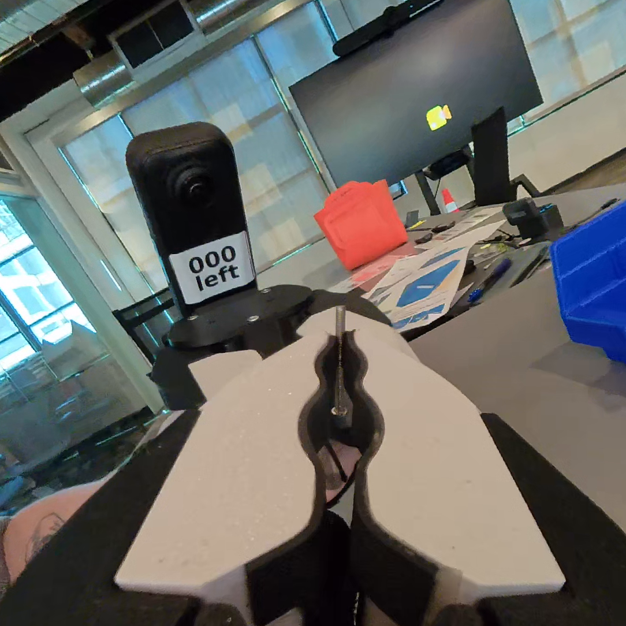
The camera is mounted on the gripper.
Query: depth from camera for the point at (65, 124)
Result: About 15.9 feet from the camera.
Query: What's the distance to the point at (95, 120) from the camera position?
Result: That's 16.1 feet.
Query: How far is it from the point at (65, 124) over to the point at (510, 198)?
Result: Approximately 14.3 feet.
Query: The point at (569, 2) is less than 30 feet from camera, true? True or false?
Result: true
